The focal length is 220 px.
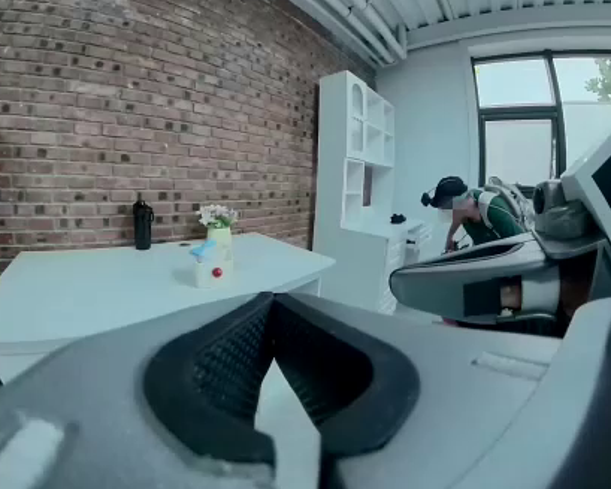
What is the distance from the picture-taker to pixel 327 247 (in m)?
1.698

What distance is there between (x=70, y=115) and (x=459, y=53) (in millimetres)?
3222

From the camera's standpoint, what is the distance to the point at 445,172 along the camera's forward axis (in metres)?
2.095

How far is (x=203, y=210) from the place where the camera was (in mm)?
996

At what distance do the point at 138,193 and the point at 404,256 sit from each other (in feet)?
5.785

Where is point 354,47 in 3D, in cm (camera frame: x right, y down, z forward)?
(61.1, -200.0, 179.0)

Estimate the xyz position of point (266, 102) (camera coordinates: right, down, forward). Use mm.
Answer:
(-225, -883, 1207)

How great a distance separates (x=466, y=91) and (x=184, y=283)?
9.256ft

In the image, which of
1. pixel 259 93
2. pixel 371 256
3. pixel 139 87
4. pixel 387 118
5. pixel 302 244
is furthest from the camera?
pixel 387 118

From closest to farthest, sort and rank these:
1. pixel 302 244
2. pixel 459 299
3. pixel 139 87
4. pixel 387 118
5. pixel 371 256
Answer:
1. pixel 459 299
2. pixel 139 87
3. pixel 371 256
4. pixel 302 244
5. pixel 387 118

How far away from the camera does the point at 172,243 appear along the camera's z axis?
97.5 centimetres

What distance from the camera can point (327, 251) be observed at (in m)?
1.706

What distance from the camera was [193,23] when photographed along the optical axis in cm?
70.2

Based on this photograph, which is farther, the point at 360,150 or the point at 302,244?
the point at 302,244

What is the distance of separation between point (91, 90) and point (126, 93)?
152 mm

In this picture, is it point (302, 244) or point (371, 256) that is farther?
point (302, 244)

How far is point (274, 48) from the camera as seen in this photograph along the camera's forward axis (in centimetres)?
112.2

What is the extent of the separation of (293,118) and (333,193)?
1.996 ft

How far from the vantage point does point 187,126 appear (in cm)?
89.1

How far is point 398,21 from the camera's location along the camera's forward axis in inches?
64.99

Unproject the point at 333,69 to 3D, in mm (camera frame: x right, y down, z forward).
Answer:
(314, -1530, 1635)

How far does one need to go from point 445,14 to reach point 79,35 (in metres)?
3.085

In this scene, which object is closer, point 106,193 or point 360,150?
point 106,193
